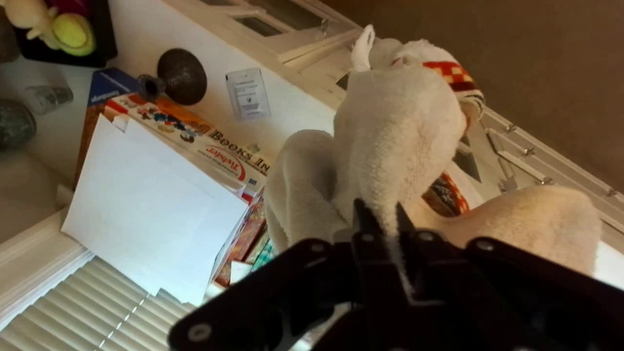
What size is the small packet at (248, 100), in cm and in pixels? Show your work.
Real span ~ 8.1 cm
Edge pixels: (241, 70), (253, 119)
Span in the image = sqrt((253 - 241)**2 + (119 - 70)**2) = 50 px
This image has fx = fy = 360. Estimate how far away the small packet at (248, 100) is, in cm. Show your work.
Depth = focal length * real span / span in the image = 360 * 8.1 / 50 = 58.3 cm
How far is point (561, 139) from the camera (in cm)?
148.1
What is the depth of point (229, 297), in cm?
9.6
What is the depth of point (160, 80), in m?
0.549
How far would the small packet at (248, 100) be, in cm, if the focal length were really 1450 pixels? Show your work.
Depth = focal length * real span / span in the image = 1450 * 8.1 / 50 = 234.9 cm
